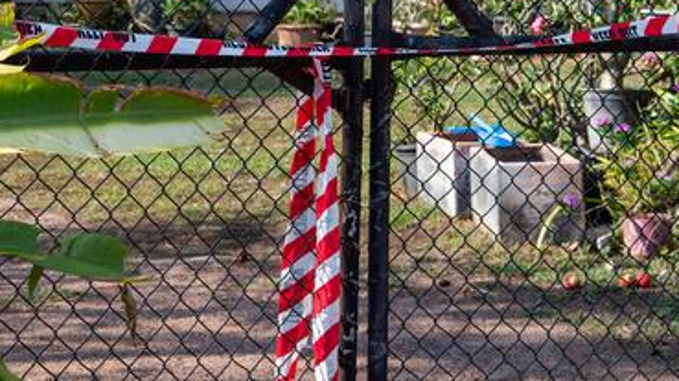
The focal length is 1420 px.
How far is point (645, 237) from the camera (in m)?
6.18
